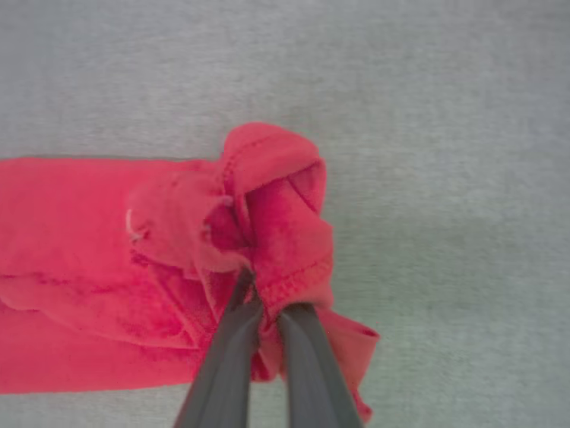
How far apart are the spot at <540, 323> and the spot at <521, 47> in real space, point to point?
14 cm.

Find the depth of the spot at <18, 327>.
15 cm.

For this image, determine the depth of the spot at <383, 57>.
16 cm.

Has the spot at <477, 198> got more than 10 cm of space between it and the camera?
Yes.

